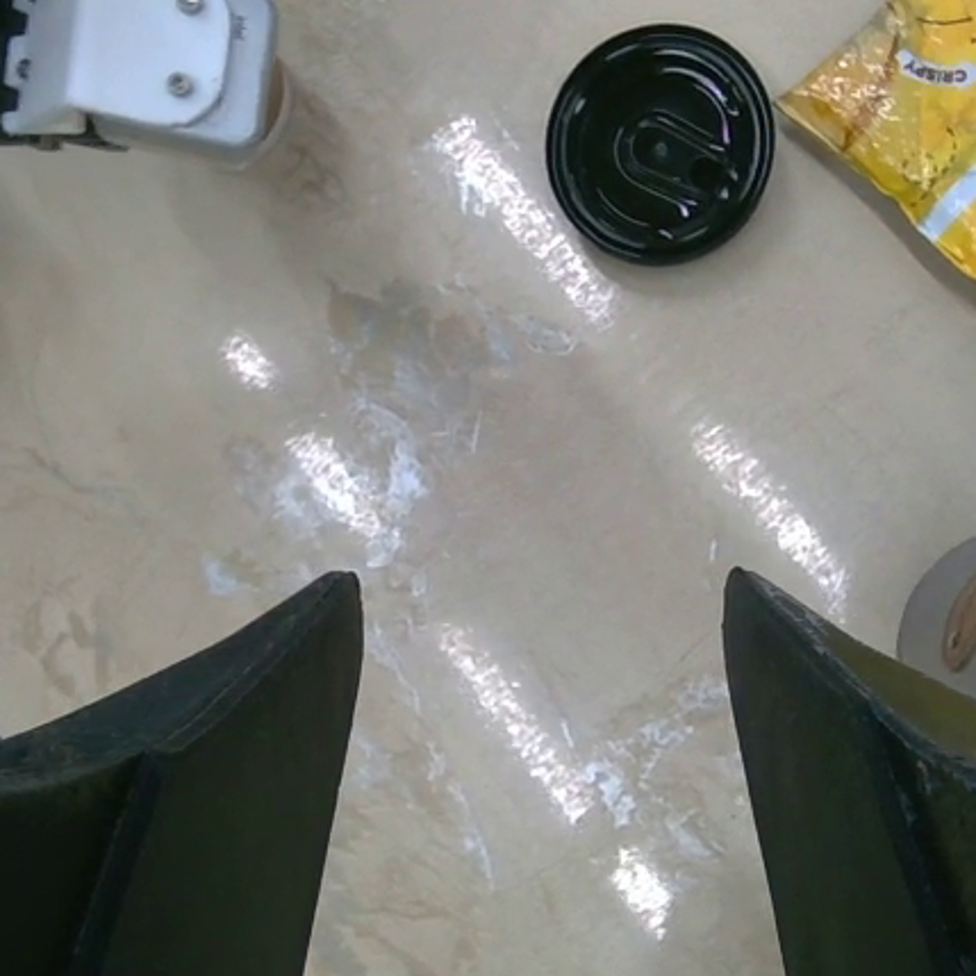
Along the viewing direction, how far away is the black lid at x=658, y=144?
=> Approx. 36.6 cm
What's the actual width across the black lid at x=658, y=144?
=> Approx. 8.9 cm
